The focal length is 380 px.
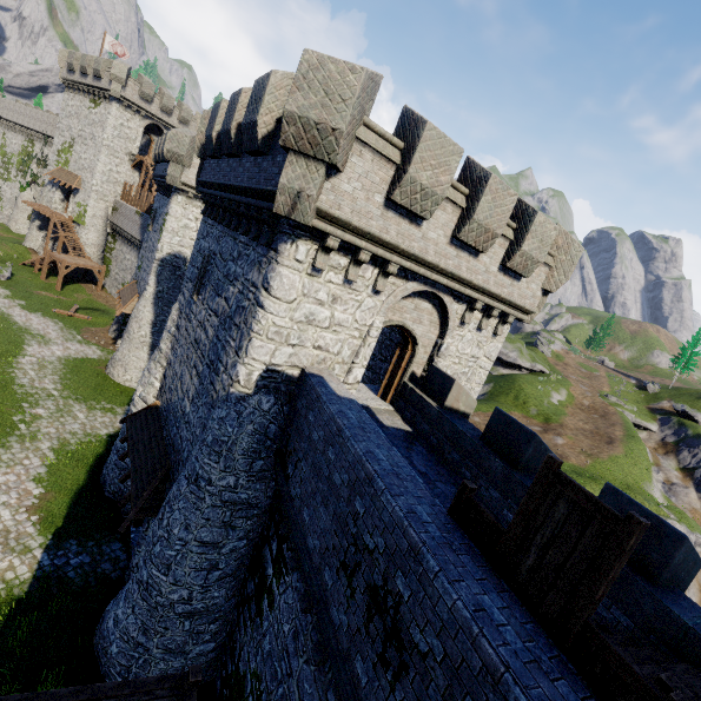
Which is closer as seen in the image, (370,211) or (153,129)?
(370,211)

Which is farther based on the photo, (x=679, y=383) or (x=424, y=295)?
(x=679, y=383)

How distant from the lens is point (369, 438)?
7.39 metres

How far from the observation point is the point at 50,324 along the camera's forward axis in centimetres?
3097

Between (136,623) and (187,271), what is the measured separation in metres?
12.6

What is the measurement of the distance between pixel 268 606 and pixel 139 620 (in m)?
3.83

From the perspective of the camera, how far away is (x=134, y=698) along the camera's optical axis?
8.11 metres

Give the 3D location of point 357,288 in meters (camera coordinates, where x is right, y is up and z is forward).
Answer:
(0.20, 1.71, 10.24)

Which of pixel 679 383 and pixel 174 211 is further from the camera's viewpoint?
pixel 679 383

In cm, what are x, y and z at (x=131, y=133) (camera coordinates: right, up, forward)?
(-2455, 2435, 4198)

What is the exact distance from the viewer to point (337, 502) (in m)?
7.00

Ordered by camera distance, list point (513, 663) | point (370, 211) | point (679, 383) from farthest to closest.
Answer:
point (679, 383) → point (370, 211) → point (513, 663)

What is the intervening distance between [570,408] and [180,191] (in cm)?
4900

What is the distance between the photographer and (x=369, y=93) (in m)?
7.81

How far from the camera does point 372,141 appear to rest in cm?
829

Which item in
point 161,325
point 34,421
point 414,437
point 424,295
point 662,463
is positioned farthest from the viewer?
point 662,463

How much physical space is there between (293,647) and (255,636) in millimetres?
2490

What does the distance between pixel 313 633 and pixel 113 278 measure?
1815 inches

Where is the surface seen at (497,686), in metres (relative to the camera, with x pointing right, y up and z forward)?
(1.41, -3.20, 3.65)

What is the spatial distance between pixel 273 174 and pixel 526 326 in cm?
7959

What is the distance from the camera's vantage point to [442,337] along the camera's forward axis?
42.1ft

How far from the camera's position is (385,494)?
19.1 feet

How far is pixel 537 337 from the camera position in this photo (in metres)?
66.4
